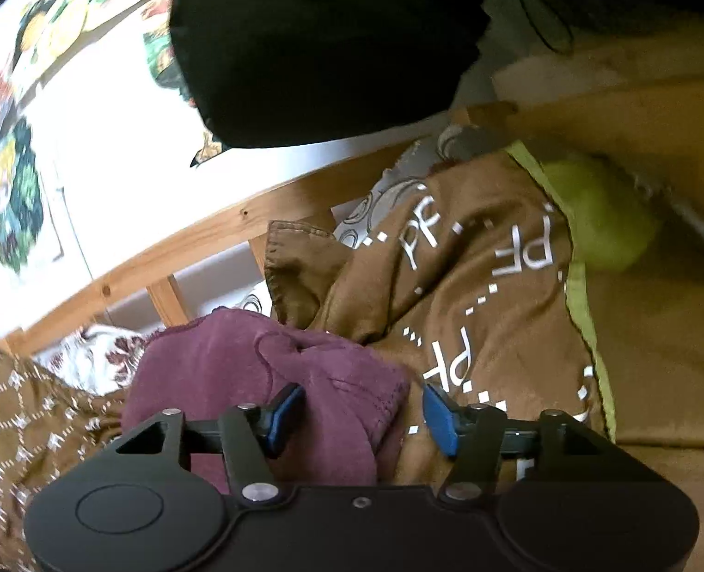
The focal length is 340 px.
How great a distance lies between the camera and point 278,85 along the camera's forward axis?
18.3 cm

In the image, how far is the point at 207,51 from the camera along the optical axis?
16.9 centimetres

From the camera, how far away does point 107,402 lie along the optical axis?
0.902 feet

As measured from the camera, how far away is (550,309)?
0.135 m

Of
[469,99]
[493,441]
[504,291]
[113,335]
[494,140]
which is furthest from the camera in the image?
[113,335]

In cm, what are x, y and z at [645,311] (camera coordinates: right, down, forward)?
(13.2, 0.9, 11.3)

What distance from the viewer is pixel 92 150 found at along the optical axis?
45.7 cm

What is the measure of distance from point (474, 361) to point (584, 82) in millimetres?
277

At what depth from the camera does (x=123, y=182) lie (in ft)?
1.575

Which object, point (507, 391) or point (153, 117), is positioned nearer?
point (507, 391)

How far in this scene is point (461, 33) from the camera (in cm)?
15.1

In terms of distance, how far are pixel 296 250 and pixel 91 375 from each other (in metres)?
0.466

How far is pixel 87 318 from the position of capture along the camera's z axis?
47.7cm

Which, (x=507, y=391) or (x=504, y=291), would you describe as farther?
(x=504, y=291)

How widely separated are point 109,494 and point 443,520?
0.061m

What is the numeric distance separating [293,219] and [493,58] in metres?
0.354

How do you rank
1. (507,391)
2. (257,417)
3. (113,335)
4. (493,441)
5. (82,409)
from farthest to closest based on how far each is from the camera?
1. (113,335)
2. (82,409)
3. (507,391)
4. (257,417)
5. (493,441)

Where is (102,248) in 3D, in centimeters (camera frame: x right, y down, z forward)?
(-46.0, -7.7, 51.1)

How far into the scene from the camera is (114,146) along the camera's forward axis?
46.0 cm

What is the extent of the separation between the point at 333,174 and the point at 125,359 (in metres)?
0.413

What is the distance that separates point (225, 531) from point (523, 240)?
0.520 ft

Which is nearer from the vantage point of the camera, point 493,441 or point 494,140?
point 493,441

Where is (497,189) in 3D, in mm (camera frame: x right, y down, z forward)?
(72, -49, 156)
